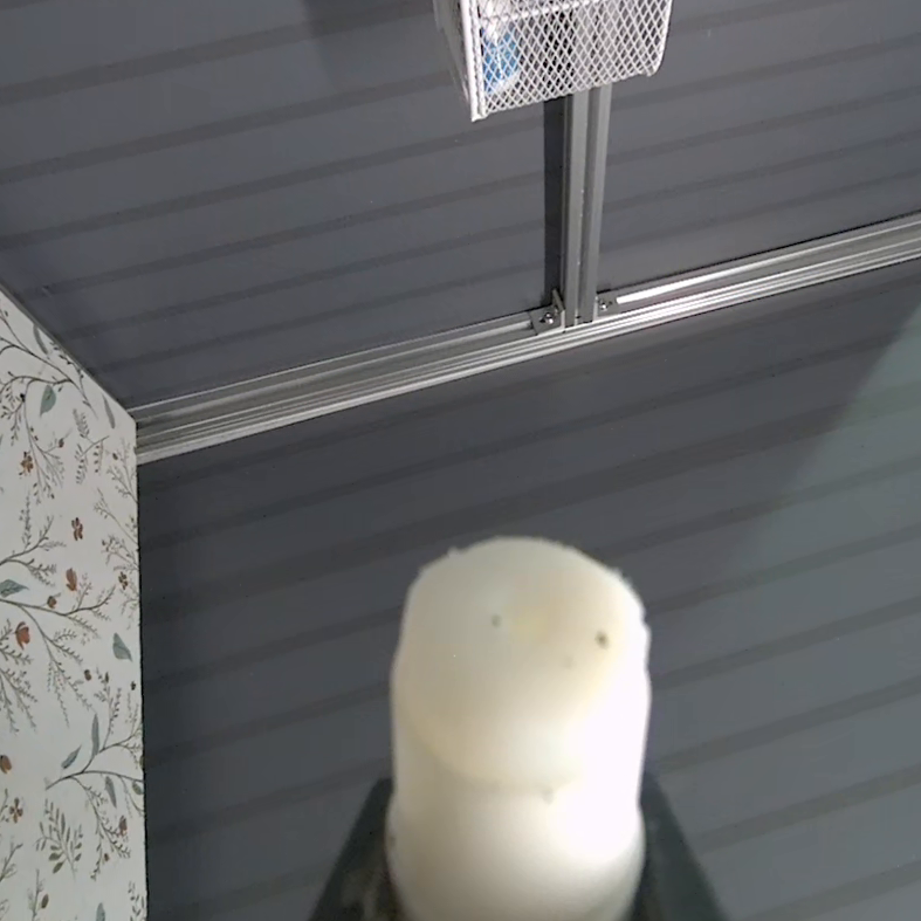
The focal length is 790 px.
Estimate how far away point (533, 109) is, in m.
0.598
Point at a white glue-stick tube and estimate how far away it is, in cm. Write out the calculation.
Pixel: (522, 661)
Edge pixels: (391, 804), (639, 811)
Span in pixels = sqrt((639 - 391)^2 + (811 - 804)^2) = 248 px
True span: about 2.3 cm
Distance from the camera = focal length * true span / span in pixels = 790 * 2.3 / 248 = 7.3 cm
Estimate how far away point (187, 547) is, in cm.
74.9
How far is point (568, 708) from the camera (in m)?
0.066
